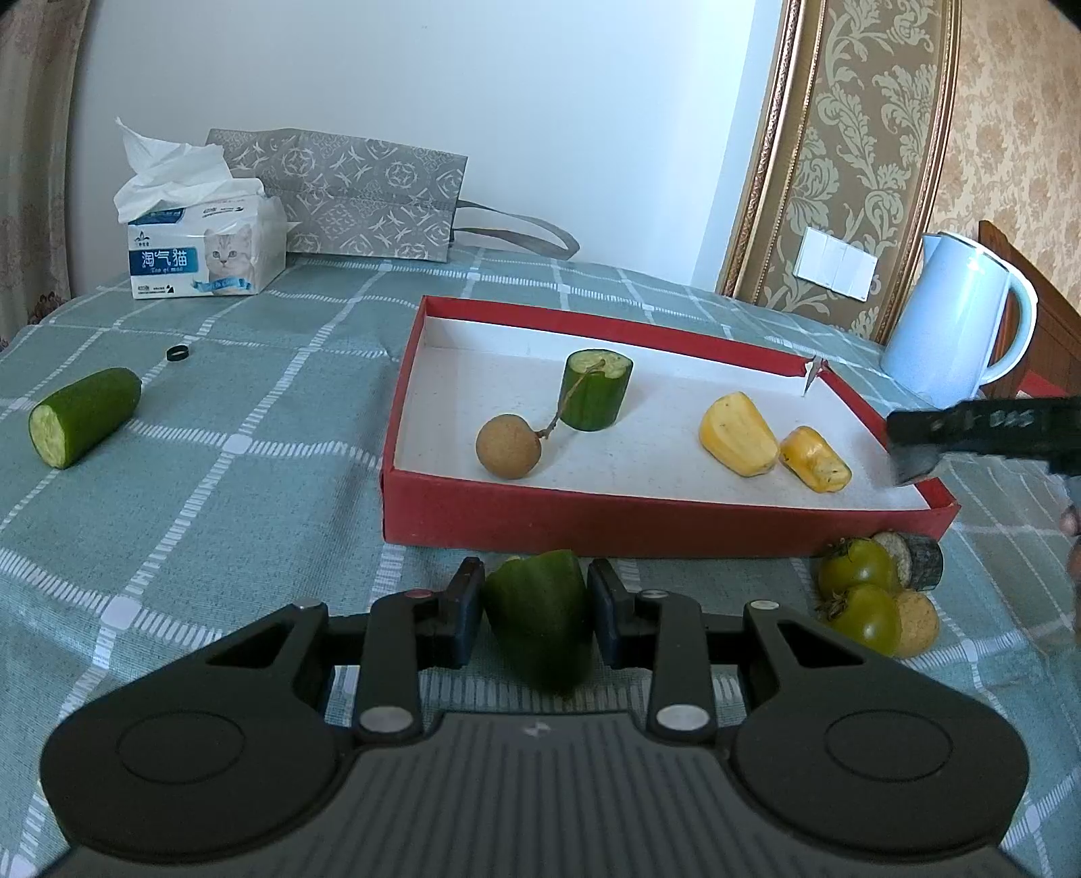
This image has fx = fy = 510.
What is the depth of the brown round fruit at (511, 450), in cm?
21.6
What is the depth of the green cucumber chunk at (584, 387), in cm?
26.3
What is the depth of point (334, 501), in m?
0.192
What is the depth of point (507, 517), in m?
0.175
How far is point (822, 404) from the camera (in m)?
0.365
